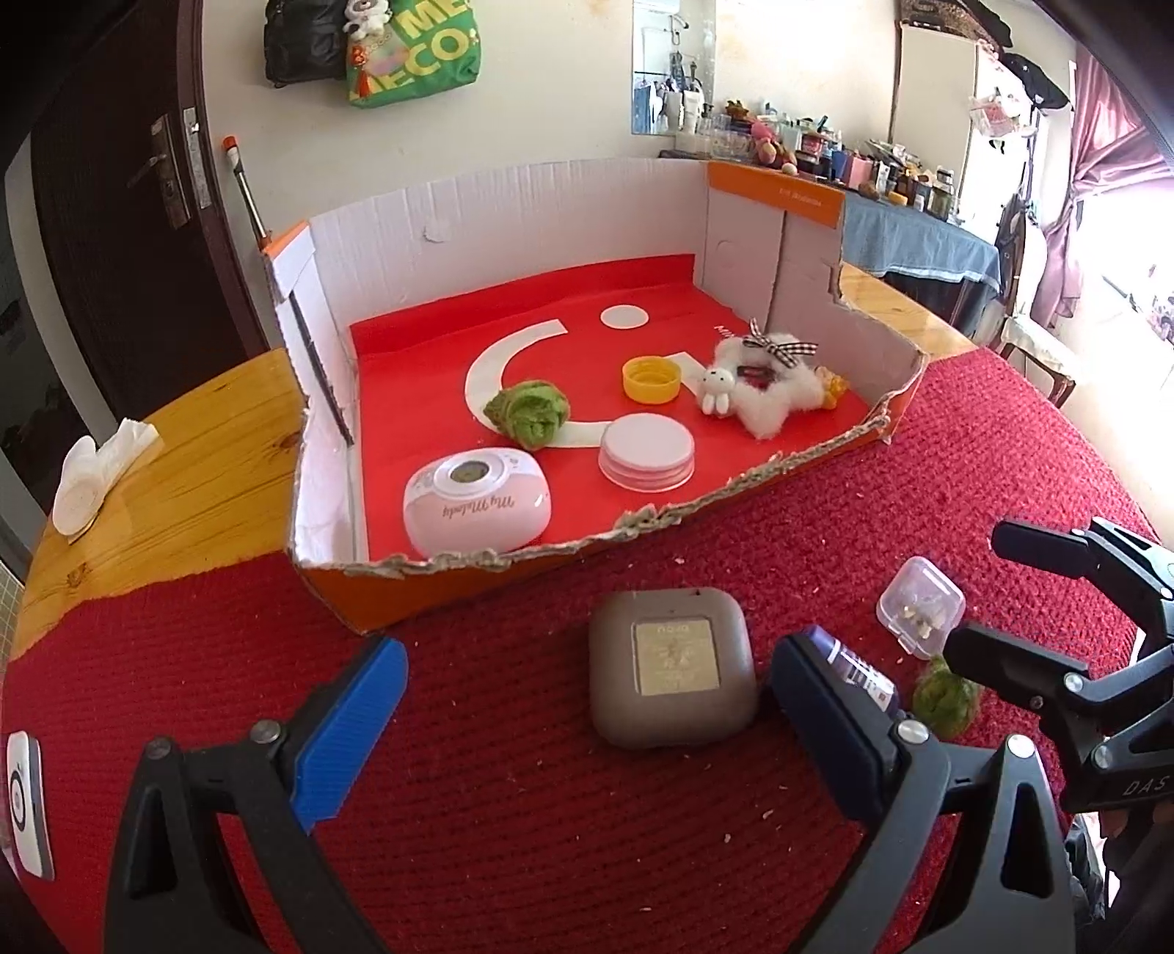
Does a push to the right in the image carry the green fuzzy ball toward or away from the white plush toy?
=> Toward.
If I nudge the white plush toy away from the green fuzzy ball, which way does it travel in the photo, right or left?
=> Right.
